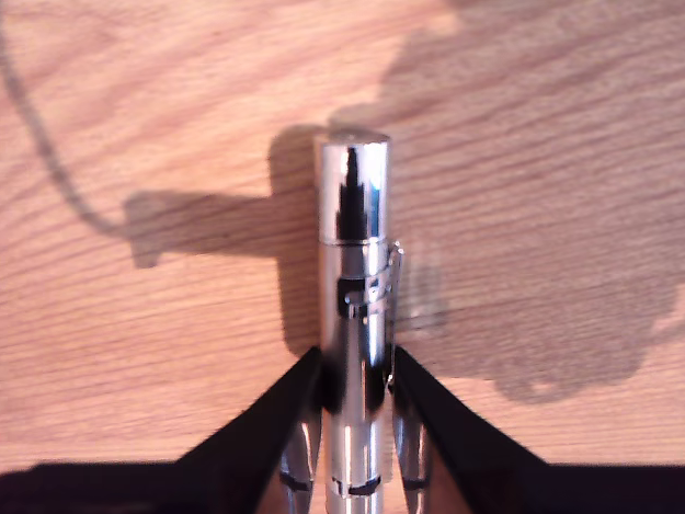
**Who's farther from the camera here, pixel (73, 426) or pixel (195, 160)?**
pixel (73, 426)

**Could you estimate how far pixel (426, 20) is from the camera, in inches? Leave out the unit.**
4.1

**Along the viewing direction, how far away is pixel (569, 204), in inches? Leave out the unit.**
4.5

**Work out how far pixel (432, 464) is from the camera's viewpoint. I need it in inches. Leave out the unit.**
3.5

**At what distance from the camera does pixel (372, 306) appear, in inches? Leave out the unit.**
4.3

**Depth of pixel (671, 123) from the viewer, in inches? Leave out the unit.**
4.2

